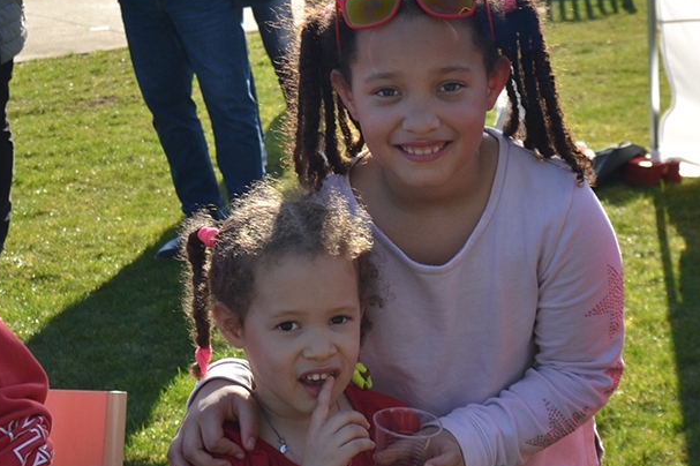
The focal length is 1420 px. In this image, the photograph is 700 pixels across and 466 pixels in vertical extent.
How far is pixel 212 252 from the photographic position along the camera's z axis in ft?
8.09

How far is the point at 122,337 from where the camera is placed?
582 centimetres

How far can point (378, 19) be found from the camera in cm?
243

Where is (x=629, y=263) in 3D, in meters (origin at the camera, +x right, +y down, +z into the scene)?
(1.22, 0.14, 6.15)

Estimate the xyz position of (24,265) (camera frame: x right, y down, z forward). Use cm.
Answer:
(-149, 15, 676)

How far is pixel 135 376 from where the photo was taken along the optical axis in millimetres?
5390

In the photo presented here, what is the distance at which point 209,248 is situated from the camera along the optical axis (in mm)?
2508

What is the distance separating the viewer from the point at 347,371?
2362 millimetres

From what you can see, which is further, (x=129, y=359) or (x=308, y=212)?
(x=129, y=359)

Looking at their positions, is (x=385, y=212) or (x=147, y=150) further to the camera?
(x=147, y=150)

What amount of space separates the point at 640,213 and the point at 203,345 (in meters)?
4.49

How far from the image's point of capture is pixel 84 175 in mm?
8222

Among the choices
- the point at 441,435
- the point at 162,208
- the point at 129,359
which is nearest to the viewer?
the point at 441,435

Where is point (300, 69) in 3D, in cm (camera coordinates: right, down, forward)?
(-9, -30, 266)

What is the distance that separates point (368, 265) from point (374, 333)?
0.50 ft

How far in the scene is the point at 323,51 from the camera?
2.64 m

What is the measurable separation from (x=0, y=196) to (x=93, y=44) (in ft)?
18.7

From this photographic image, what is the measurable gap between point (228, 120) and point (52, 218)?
170cm

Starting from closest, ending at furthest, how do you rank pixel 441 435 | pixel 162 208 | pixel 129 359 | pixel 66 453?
pixel 441 435
pixel 66 453
pixel 129 359
pixel 162 208

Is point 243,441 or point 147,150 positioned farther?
point 147,150

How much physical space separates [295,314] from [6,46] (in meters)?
4.23

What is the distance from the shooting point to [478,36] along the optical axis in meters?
2.49

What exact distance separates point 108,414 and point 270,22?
4694 mm
